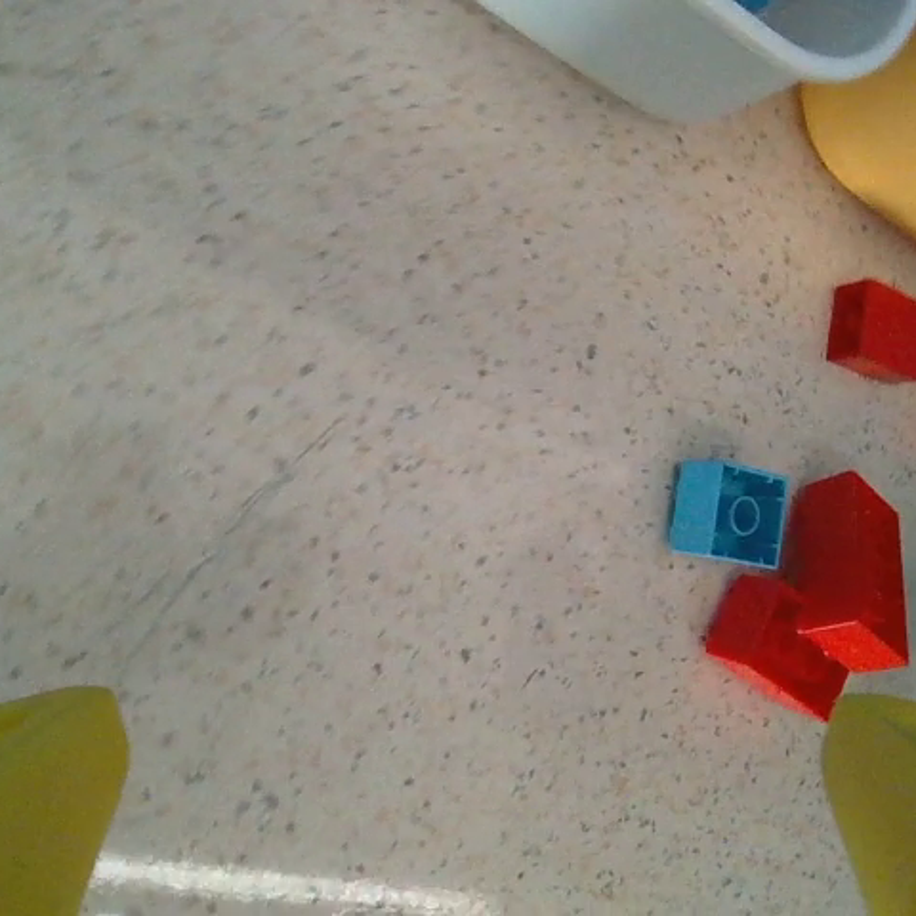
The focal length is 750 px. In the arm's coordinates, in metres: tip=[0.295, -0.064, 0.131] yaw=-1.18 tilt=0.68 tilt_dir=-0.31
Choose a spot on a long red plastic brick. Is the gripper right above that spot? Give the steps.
Long red plastic brick: pixel (846, 548)
Spot straight below the gripper: (269, 595)
Offset right in the picture: about 0.188 m
Offset up in the picture: about 0.008 m
Picture right, in the arm's axes = (cos(yaw), sin(yaw)) = (cos(-1.18), sin(-1.18)) = (0.381, -0.925)
Picture up, in the arm's axes = (-sin(yaw), cos(yaw)) = (0.925, 0.381)
Move = offset right * picture right + offset up * picture up = 0.188 * (0.381, -0.925) + 0.008 * (0.925, 0.381) = (0.079, -0.171) m
Target = tip + move = (0.295, -0.064) + (0.079, -0.171) = (0.374, -0.235) m
Length of the move = sqrt(0.079^2 + (-0.171)^2) = 0.188 m
Lined up (within 0.02 m)? 0.188 >= 0.02, so no
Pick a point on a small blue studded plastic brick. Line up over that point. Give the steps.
Small blue studded plastic brick: pixel (726, 516)
Spot straight below the gripper: (269, 595)
Offset right in the picture: about 0.142 m
Offset up in the picture: about 0.019 m
Picture right, in the arm's axes = (cos(yaw), sin(yaw)) = (cos(-1.18), sin(-1.18)) = (0.381, -0.925)
Picture up, in the arm's axes = (-sin(yaw), cos(yaw)) = (0.925, 0.381)
Move = offset right * picture right + offset up * picture up = 0.142 * (0.381, -0.925) + 0.019 * (0.925, 0.381) = (0.072, -0.124) m
Target = tip + move = (0.295, -0.064) + (0.072, -0.124) = (0.367, -0.188) m
Length of the move = sqrt(0.072^2 + (-0.124)^2) = 0.143 m
Lined up to begin with (within 0.02 m)? 0.143 >= 0.02, so no
